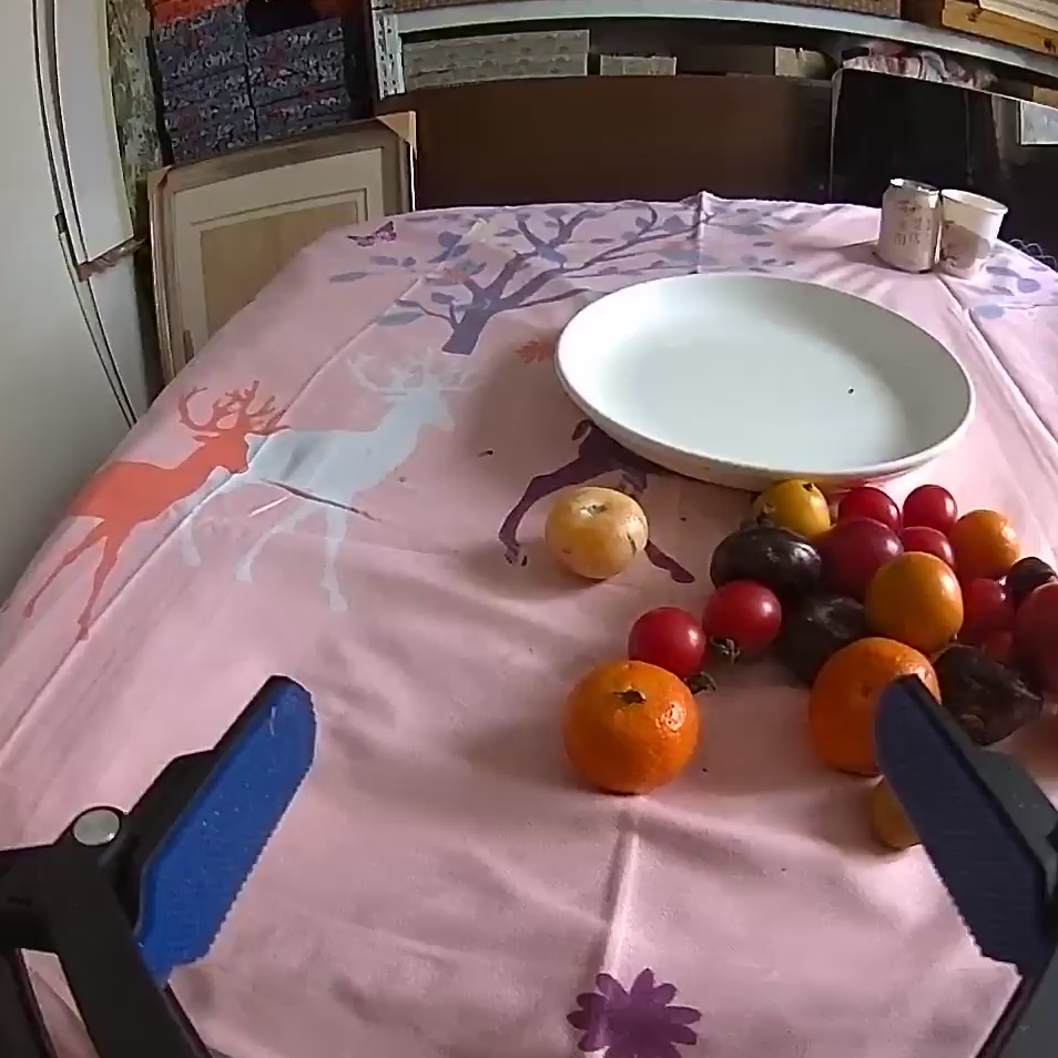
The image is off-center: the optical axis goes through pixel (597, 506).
**Question:** quick one: x, y, z of the paper cup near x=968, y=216 from the camera in centimeters? axes x right, y down, z forward.
**Answer:** [38.7, -28.6, 58.4]

